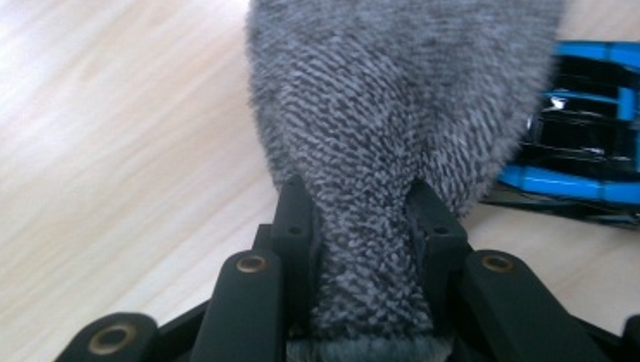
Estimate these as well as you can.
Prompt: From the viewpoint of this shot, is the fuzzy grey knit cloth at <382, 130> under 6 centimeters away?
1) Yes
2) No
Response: 2

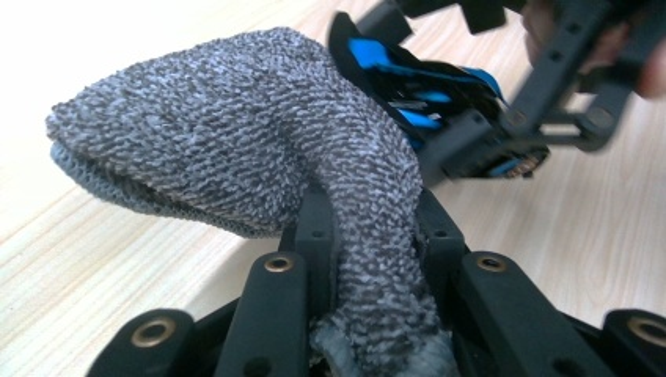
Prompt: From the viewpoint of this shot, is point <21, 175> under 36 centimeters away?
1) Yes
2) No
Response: 1

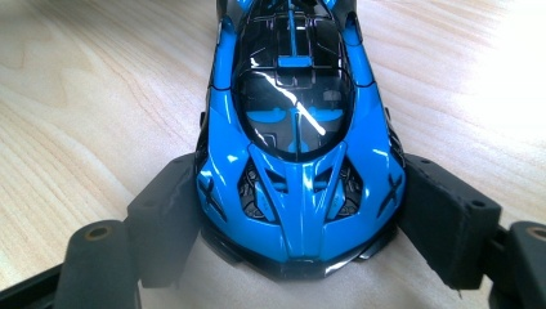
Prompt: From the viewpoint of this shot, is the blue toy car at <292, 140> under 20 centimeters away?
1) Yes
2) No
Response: 1

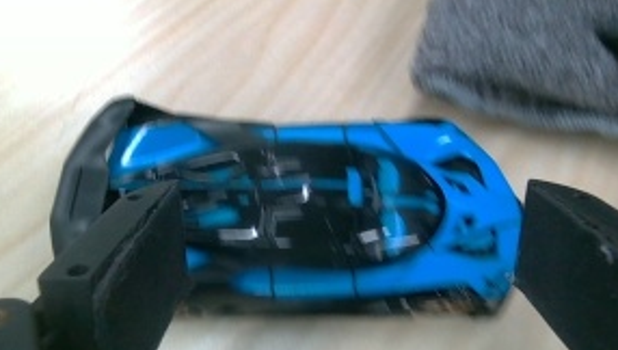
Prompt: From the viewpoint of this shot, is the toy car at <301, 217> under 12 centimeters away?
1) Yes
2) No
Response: 2

